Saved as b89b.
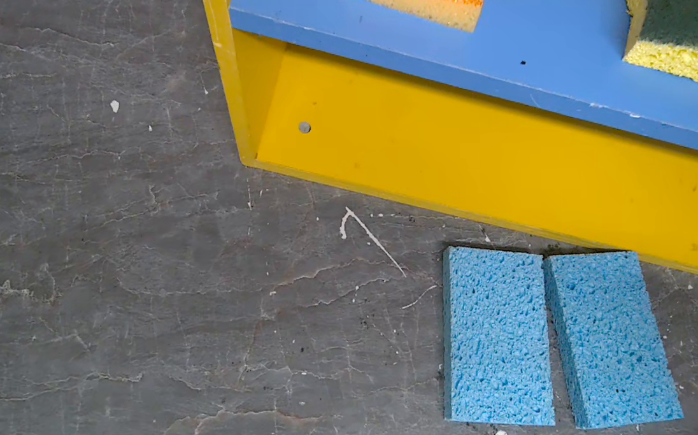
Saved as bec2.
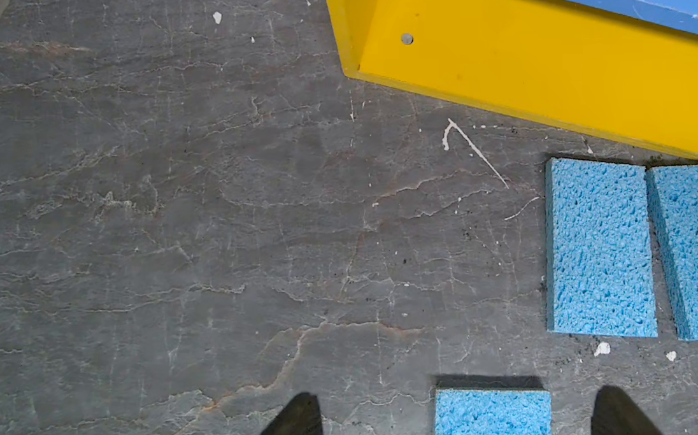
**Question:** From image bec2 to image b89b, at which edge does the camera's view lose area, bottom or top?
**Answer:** bottom

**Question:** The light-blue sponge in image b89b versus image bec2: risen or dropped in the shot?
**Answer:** dropped

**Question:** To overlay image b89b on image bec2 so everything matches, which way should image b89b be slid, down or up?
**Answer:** up

